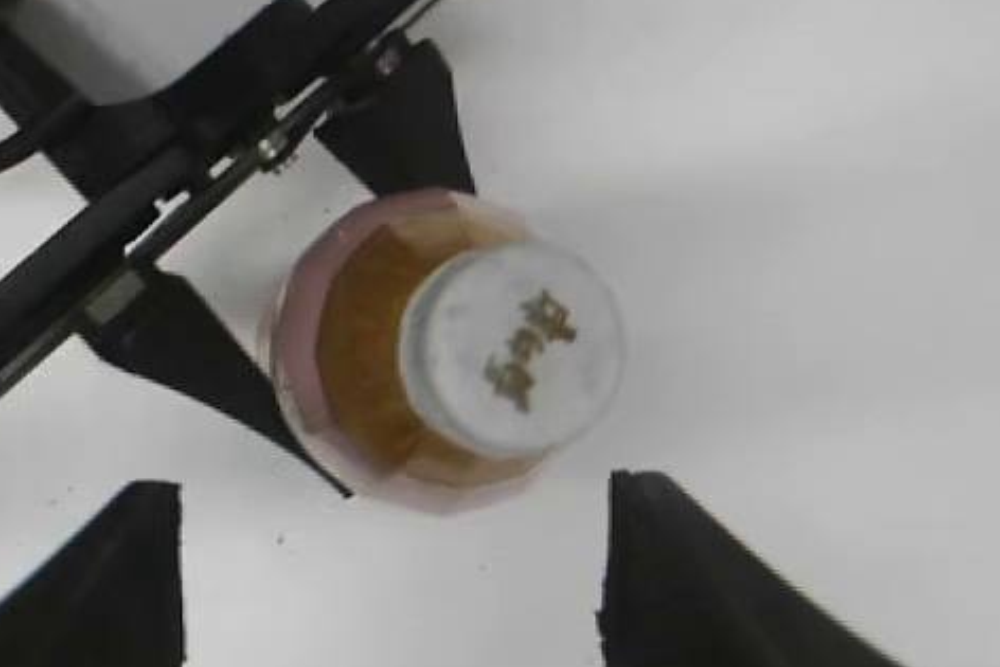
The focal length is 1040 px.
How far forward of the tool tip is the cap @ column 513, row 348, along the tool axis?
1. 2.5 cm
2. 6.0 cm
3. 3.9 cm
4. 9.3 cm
1. 2.5 cm
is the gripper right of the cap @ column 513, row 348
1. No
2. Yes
1. No
